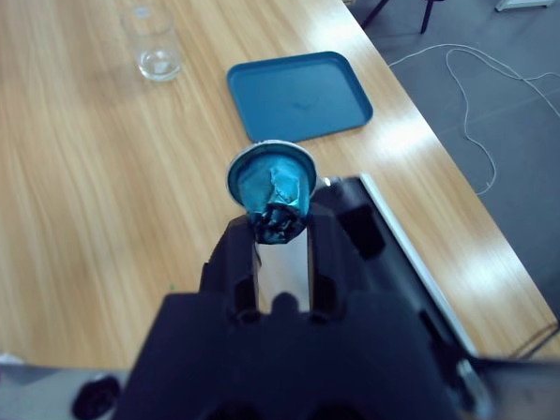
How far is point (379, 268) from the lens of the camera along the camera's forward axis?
0.183 meters

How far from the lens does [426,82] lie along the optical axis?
67.98 inches

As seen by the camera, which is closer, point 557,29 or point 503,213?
point 503,213

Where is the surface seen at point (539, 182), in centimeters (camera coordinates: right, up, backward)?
(150.0, 16.1, -157.4)

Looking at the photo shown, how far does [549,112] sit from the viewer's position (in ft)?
5.973

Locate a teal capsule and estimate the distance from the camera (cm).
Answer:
(274, 201), 10.9 cm

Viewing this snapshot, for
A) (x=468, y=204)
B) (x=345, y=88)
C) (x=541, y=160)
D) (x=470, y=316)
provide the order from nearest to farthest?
(x=470, y=316) < (x=468, y=204) < (x=345, y=88) < (x=541, y=160)

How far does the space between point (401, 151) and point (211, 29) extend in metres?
0.416

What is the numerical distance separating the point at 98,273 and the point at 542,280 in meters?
1.852

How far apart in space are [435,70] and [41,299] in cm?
216.1

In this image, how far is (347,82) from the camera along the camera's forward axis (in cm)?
54.2

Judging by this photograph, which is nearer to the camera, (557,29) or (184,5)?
(184,5)

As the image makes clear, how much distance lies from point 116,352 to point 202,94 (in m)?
0.402

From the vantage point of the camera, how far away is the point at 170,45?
442 mm

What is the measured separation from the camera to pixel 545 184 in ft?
5.166

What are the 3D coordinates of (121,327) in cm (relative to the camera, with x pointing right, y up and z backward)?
(-19.3, -14.3, -33.2)

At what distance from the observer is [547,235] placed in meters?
1.441

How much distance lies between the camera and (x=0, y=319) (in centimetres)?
31.5
